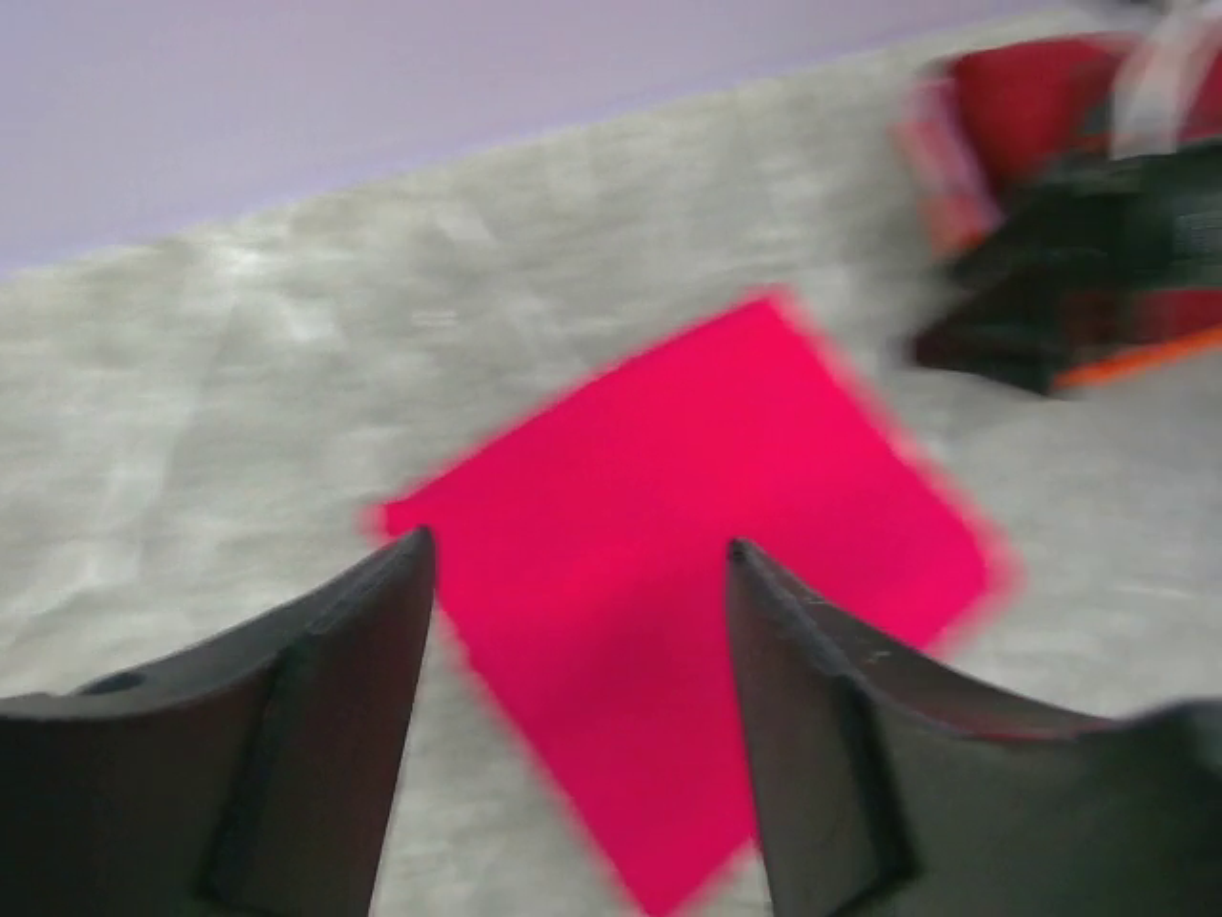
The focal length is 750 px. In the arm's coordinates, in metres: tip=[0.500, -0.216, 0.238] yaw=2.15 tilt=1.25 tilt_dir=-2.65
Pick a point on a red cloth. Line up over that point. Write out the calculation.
Red cloth: pixel (587, 526)
Where the gripper would land: (474, 657)
Gap right in the picture: about 0.049 m
Gap up in the picture: about 0.064 m
Picture right, in the arm's axes = (cos(yaw), sin(yaw)) = (cos(2.15), sin(2.15)) = (-0.547, 0.837)
Picture up, in the arm's axes = (-sin(yaw), cos(yaw)) = (-0.837, -0.547)
Move = gap right * picture right + gap up * picture up = 0.049 * (-0.547, 0.837) + 0.064 * (-0.837, -0.547) = (-0.080, 0.006) m
New position = tip + move = (0.500, -0.216) + (-0.080, 0.006) = (0.420, -0.210) m
Length of the move = sqrt((-0.080)^2 + 0.006^2) = 0.080 m
Lined up before moving (within 0.02 m)? 0.080 >= 0.02, so no
